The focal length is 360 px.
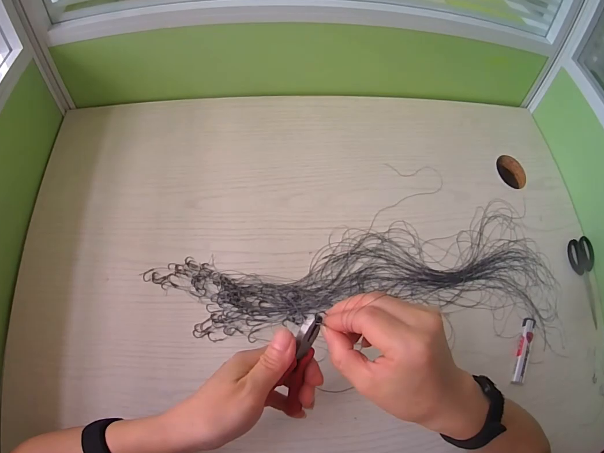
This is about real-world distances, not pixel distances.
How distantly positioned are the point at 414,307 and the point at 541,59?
1.709 feet

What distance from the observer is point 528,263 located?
40.1cm

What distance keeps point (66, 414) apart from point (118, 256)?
7.47 inches

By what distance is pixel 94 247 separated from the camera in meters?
0.351

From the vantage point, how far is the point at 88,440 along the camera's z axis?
19.4cm

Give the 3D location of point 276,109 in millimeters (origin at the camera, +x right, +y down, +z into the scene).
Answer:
(-32, -157, 461)

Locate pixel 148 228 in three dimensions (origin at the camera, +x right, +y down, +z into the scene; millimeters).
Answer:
(-170, 4, 369)

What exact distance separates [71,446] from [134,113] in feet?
1.375

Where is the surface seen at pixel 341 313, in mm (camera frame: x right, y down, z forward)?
(27, 56, 226)

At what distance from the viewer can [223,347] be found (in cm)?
33.0

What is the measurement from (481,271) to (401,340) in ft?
0.836

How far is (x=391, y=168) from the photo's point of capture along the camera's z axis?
440 mm

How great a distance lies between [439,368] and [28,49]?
52.8 centimetres

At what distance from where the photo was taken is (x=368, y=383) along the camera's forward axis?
21.1 cm

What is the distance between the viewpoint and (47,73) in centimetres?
35.0

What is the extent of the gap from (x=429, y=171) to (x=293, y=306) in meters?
0.252

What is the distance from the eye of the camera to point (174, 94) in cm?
44.3

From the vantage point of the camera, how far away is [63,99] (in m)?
0.406
